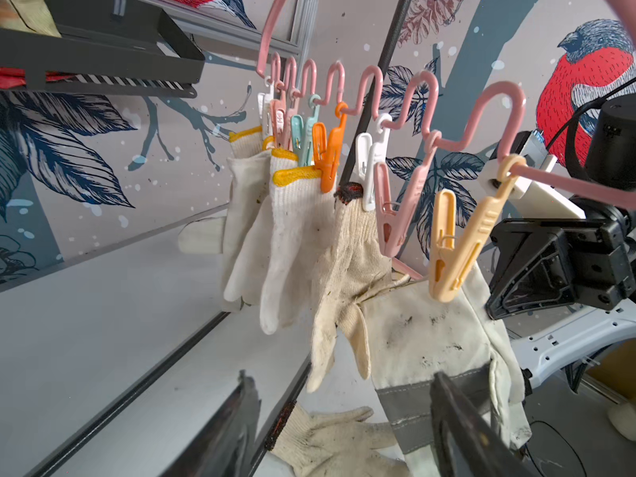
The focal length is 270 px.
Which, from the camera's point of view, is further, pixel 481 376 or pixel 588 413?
pixel 588 413

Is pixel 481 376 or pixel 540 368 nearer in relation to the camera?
pixel 481 376

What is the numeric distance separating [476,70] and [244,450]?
74.2 cm

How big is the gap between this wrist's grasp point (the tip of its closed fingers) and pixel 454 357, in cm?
18.1

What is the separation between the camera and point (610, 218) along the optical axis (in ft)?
0.693

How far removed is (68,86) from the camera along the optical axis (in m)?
0.331

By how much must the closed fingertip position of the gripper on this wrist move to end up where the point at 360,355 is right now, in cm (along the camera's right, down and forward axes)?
(3.3, 5.7, 16.2)

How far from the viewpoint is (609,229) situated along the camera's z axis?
189 mm

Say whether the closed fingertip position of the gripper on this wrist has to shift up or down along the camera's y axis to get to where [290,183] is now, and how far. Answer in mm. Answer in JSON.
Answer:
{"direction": "up", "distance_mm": 94}

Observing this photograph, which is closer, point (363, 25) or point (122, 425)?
point (122, 425)

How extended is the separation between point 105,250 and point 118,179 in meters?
0.139

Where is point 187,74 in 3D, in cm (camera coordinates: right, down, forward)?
(-19.1, -22.9, 41.2)

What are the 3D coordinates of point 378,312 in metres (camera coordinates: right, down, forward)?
(0.060, 0.068, 0.262)

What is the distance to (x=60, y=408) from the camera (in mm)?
374

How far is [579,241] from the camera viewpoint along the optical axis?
0.687 feet

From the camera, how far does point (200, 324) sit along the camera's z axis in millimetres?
509

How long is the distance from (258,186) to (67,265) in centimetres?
48.5

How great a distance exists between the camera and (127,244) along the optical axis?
0.613m

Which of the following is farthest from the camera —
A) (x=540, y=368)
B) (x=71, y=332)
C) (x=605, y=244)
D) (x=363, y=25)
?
(x=363, y=25)

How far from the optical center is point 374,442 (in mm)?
425

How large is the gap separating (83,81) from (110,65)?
43 mm

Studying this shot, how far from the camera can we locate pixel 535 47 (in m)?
0.502

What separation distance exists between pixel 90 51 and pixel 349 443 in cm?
57.8

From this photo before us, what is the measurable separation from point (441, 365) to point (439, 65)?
2.096 feet

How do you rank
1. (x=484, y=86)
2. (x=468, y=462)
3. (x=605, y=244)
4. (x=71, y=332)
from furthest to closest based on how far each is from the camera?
1. (x=484, y=86)
2. (x=71, y=332)
3. (x=605, y=244)
4. (x=468, y=462)

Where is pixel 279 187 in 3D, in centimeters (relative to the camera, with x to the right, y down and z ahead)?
(-3.2, -4.1, 23.1)

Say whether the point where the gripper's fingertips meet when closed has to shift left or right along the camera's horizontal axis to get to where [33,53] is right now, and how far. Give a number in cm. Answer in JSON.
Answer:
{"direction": "left", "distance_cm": 28.4}
